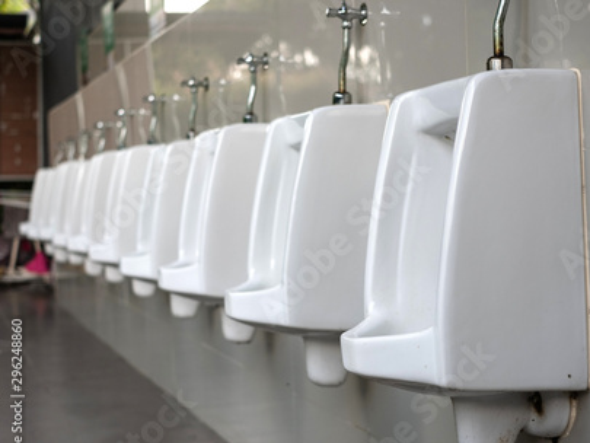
How much further away from here is the metal flush pipe located at <254, 82> than the ceramic urinal basin located at <480, 257> (meters)? Tell me briefly.
Around 1.50 m, I think.
Let me know how far beyond pixel <424, 343> pixel <312, 28> sits along the viewing direction. I need it in meters. Tell me briefly.
It's 1.22 m deeper.
Which has more distance from the camera: pixel <573, 309> or pixel <134, 233>? Tell me briefly.
Farther: pixel <134, 233>
Give the 3D distance separating the ceramic urinal basin located at <480, 257> and pixel <134, 233>. I need it in meters. Tell me briefly.
2.42 m
